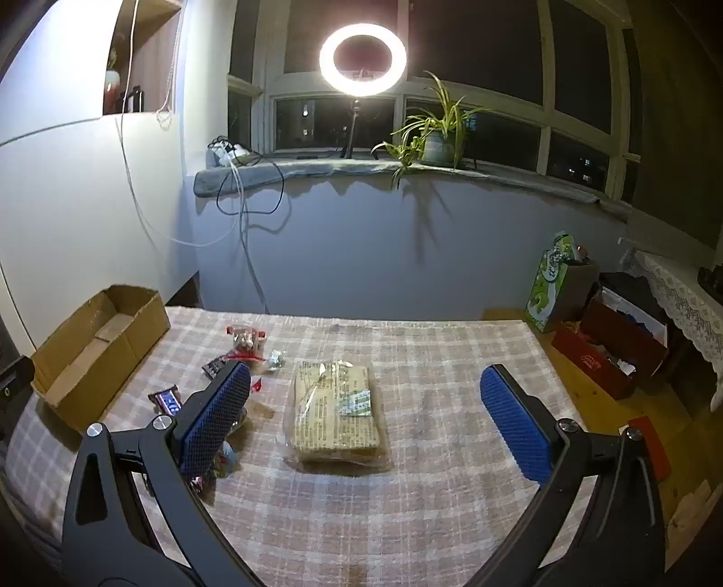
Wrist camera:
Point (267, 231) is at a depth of 764 mm.
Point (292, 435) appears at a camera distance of 216 mm.
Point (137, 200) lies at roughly 488 mm from the camera.
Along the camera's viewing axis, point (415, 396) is 296 mm out.
